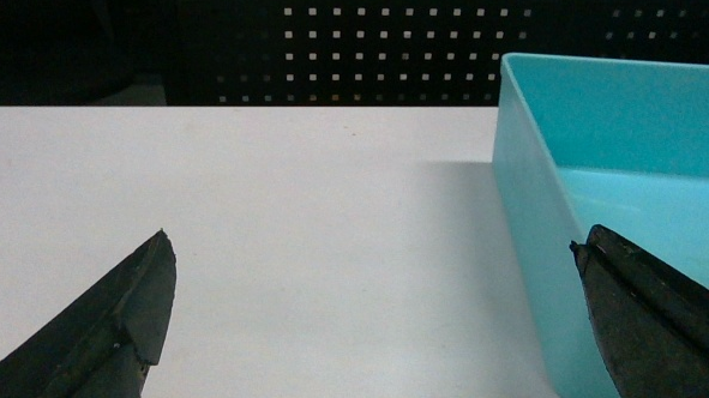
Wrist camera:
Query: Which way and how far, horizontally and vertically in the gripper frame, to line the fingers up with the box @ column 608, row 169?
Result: Right 23.9 cm and down 17.3 cm.
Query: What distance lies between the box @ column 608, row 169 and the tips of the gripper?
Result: Roughly 41.2 cm.
